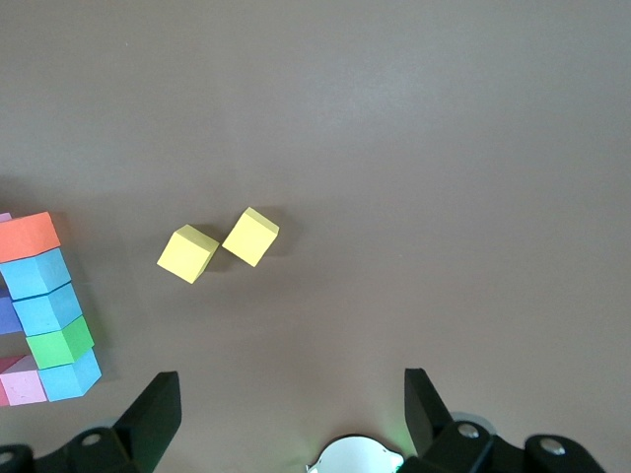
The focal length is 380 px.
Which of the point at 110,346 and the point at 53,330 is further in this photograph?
the point at 110,346

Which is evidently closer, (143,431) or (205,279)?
(143,431)

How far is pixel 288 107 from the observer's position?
1.932 ft

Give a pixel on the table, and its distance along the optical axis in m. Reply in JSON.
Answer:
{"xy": [443, 148], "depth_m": 0.604}

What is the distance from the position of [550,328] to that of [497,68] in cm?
45.6

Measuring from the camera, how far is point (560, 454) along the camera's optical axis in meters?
0.091

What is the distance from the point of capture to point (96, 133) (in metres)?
0.596

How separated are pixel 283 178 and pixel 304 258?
0.451ft

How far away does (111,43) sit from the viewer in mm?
567

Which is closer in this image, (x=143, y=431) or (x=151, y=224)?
(x=143, y=431)

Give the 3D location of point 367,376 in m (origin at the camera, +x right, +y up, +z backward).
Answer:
(0.091, -0.255, -0.700)

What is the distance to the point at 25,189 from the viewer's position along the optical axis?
61.7cm

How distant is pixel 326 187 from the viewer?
0.618m

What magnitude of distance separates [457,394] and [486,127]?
18.92 inches

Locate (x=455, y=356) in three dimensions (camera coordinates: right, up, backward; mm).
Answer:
(251, -215, -691)

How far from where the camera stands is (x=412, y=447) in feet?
2.418

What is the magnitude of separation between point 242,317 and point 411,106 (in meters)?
0.450

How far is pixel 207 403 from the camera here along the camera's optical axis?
0.712 meters
